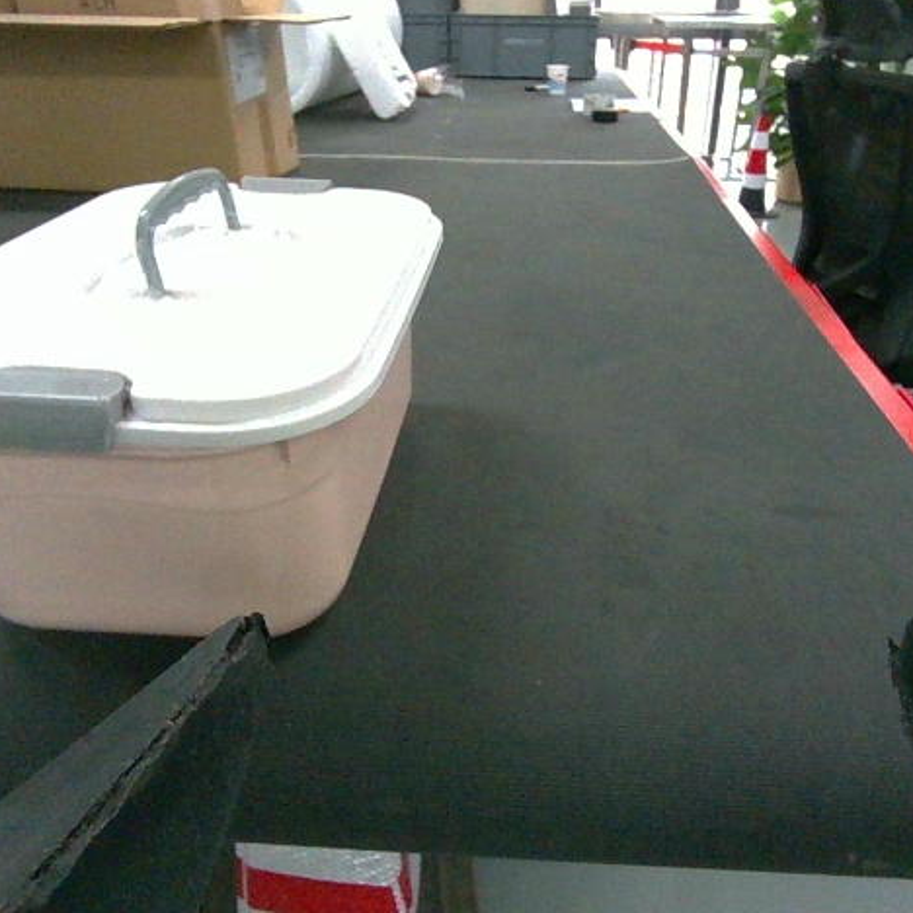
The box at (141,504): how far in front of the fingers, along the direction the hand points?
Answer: around 20.1 centimetres
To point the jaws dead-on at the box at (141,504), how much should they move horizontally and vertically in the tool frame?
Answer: left: 16.7 centimetres; down: 11.1 centimetres
